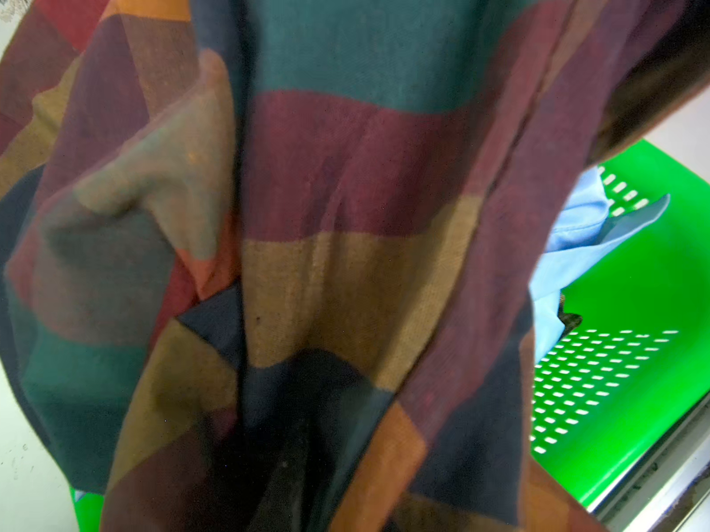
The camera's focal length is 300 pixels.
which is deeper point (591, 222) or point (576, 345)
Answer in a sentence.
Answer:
For point (591, 222) versus point (576, 345), the deeper object is point (576, 345).
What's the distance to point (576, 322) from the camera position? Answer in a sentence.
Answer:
From the viewpoint of this photo, point (576, 322) is 232 mm away.
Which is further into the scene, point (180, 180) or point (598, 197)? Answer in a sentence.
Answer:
Of point (180, 180) and point (598, 197), the more remote from the camera is point (598, 197).
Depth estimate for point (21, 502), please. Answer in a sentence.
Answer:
The distance between the lens and point (21, 502) is 223 mm.
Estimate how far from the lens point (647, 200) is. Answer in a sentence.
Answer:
Point (647, 200) lies at roughly 200 mm from the camera.
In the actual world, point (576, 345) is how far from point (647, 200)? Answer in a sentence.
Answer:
A straight line from point (576, 345) to point (647, 200) would be 93 mm long.
